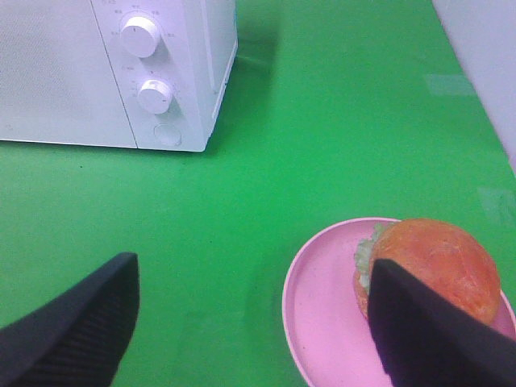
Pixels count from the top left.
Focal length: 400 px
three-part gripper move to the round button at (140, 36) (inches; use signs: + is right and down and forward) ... (-4, -2, +13)
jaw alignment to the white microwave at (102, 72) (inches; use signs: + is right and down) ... (-7, -1)
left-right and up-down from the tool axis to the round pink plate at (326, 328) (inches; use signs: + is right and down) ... (+3, +8)
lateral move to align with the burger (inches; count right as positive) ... +5
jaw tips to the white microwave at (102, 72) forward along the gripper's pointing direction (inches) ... 15
